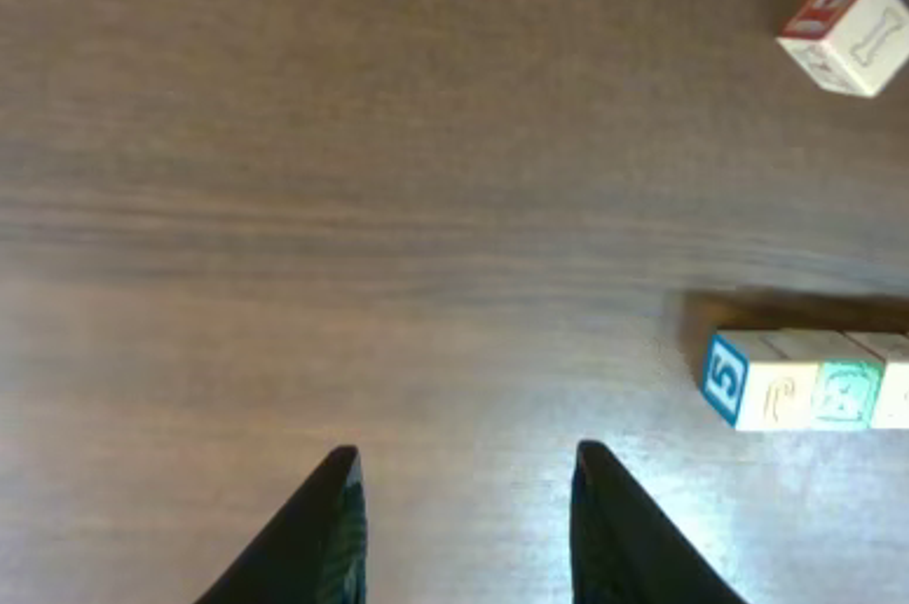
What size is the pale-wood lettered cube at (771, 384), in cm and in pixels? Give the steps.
True span ≈ 4.0 cm
Edge pixels: (705, 373), (811, 392)
Span in the image = √((811 - 705)² + (392 - 373)²) = 108 px
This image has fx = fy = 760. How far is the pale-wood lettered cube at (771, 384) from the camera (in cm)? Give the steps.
Distance = focal length × true span / span in the image = 760 × 4.0 / 108 = 28.1 cm
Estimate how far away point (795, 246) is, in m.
0.31
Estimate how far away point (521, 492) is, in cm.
31.7
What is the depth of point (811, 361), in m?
0.29
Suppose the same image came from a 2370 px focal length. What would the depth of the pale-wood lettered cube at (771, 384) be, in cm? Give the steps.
Distance = focal length × true span / span in the image = 2370 × 4.0 / 108 = 87.8 cm
